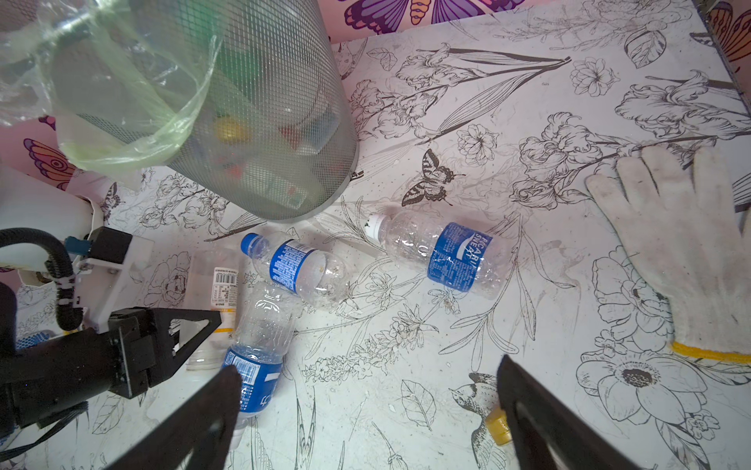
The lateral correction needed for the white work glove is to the right.
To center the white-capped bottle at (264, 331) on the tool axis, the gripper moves 124 millimeters to the left and 149 millimeters down.
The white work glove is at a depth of 264 millimeters.
